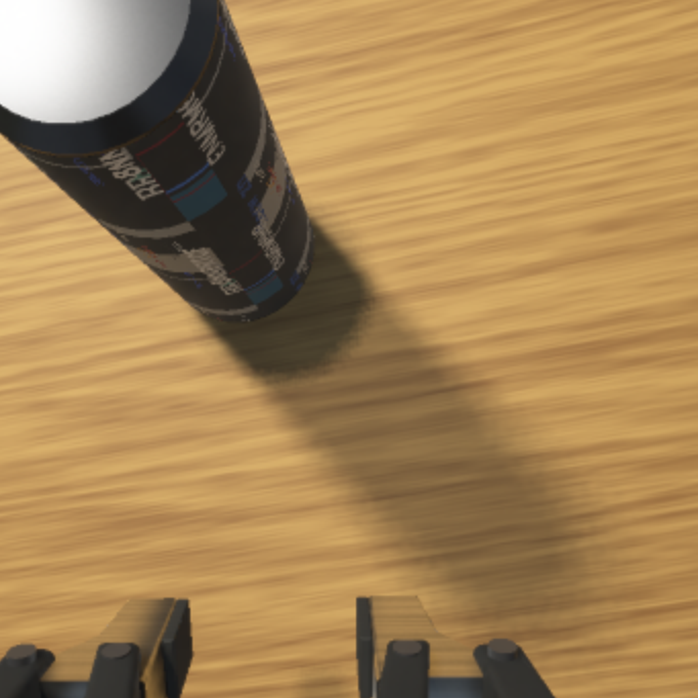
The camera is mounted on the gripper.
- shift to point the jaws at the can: Left 2.5 centimeters / up 9.6 centimeters
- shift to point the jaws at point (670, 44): Right 12.7 centimeters / up 13.3 centimeters
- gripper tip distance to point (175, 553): 12.8 centimeters
